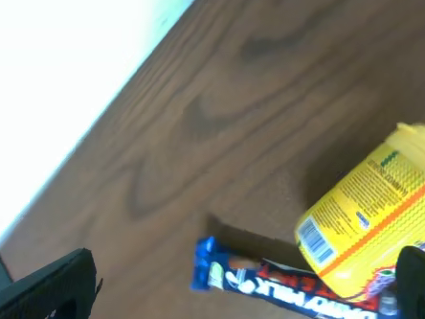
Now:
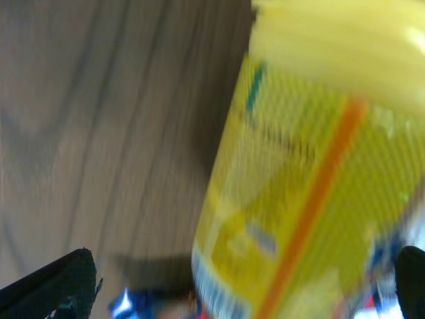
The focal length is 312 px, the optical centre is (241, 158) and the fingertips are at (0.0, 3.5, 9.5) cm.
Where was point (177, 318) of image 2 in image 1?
[243, 267]
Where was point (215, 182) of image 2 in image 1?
[343, 191]
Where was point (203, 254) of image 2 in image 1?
[317, 221]
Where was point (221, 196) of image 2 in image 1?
[346, 198]
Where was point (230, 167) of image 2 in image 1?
[358, 186]
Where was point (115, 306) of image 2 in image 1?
[201, 243]
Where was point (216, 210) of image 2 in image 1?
[338, 202]
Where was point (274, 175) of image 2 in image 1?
[383, 194]
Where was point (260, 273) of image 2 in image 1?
[351, 239]
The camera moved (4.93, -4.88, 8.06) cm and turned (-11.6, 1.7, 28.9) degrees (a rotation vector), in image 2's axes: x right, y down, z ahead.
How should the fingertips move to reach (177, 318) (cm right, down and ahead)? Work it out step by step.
Same point in image 1: (243, 267)
Lens distortion: small
Without the rotation = (243, 267) rotated by (11.6, -1.7, -28.9) degrees = (269, 191)
Shift in y = 191 - 318 = -127 px
Pixels from centre = 191 - 158 = 33 px
Depth = (focal length * move down - pixels from centre * move ahead) / shift = (312 * (-4.88) - 33 * 8.06) / (-127) = (-1522.56 - 265.98) / (-127) = -1788.54 / (-127) = 14.1 cm
Right of the camera = (x - centre x) * depth / focal length = (177 - 241) * 14.1 / 312 = -2.9 cm
Down from the camera = (y - centre y) * depth / focal length = (318 - 158) * 14.1 / 312 = 7.2 cm
Offset = (right, down, depth) - fingertips = (-2.9, 7.2, 14.1) - (0.0, 3.5, 9.5) = (-2.9, 3.7, 4.6) cm
Between the fingers? no
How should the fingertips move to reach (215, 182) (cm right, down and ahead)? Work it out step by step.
Same point in image 1: (343, 191)
Lens distortion: small
Without the rotation = (343, 191) rotated by (11.6, -1.7, -28.9) degrees = (322, 79)
Shift in x = 322 - 215 = 107 px
Pixels from centre = 322 - 241 = 81 px
Depth = (focal length * move right - pixels from centre * move ahead) / shift = (312 * 4.93 - 81 * 8.06) / 107 = (1538.16 - 652.86) / 107 = 885.3 / 107 = 8.3 cm
Right of the camera = (x - centre x) * depth / focal length = (215 - 241) * 8.3 / 312 = -0.7 cm
Down from the camera = (y - centre y) * depth / focal length = (182 - 158) * 8.3 / 312 = 0.6 cm
Offset = (right, down, depth) - fingertips = (-0.7, 0.6, 8.3) - (0.0, 3.5, 9.5) = (-0.7, -2.9, -1.2) cm
Between the fingers? no
